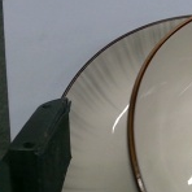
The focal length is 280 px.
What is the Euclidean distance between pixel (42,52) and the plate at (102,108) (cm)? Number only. 6.7
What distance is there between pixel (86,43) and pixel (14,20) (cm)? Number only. 5.8
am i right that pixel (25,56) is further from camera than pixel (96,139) yep
